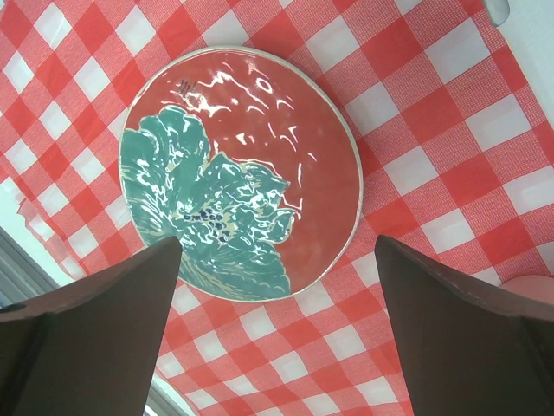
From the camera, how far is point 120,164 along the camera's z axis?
0.313 meters

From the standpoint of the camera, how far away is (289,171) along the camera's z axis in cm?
29.0

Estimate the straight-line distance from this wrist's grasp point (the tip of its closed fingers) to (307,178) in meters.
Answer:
0.145

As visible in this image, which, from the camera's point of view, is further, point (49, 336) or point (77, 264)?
point (77, 264)

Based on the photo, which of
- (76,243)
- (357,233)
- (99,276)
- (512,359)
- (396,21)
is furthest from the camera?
(76,243)

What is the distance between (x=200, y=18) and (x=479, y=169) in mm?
253

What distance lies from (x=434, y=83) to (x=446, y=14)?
0.046m

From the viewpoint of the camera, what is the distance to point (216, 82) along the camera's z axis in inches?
11.00

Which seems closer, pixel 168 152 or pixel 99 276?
pixel 99 276

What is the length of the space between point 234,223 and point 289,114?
0.111 meters

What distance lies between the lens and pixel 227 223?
0.319 m

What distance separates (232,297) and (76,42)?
0.276 meters

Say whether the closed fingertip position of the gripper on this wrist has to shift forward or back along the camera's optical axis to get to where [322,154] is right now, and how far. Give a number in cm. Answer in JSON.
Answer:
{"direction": "forward", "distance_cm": 12.6}

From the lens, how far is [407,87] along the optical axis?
0.260 metres

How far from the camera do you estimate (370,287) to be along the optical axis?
301 millimetres

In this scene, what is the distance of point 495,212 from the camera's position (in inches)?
10.30

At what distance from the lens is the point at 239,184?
307mm

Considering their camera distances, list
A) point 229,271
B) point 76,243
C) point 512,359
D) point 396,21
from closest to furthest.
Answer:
point 512,359 → point 396,21 → point 229,271 → point 76,243

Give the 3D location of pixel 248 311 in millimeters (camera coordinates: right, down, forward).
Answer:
(-30, 107, 340)

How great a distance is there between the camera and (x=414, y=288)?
11.1 centimetres

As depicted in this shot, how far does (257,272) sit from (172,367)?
173 millimetres

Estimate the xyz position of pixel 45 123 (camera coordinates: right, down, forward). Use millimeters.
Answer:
(-236, -81, 341)

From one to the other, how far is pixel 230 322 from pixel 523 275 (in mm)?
266

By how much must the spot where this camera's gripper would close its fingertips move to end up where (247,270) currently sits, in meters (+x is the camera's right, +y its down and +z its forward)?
(-0.029, 0.045, 0.174)

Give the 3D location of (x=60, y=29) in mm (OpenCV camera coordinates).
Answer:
(-200, -159, 310)

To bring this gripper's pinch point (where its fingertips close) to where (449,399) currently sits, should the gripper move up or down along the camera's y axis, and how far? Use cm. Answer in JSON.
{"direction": "down", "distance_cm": 3.4}

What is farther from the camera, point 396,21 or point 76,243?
point 76,243
